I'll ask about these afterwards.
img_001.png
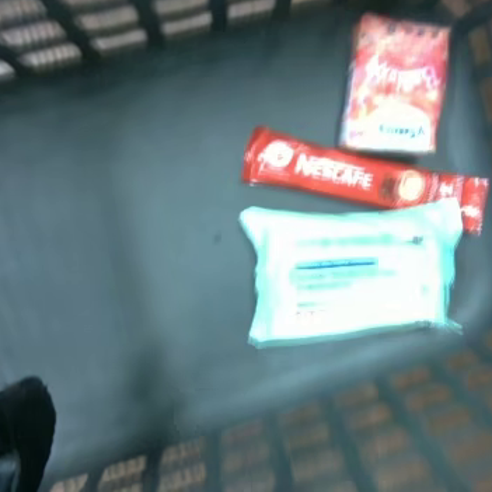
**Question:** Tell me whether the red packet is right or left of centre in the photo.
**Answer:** right

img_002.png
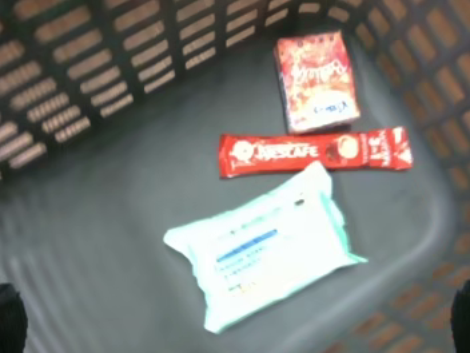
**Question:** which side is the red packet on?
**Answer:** right

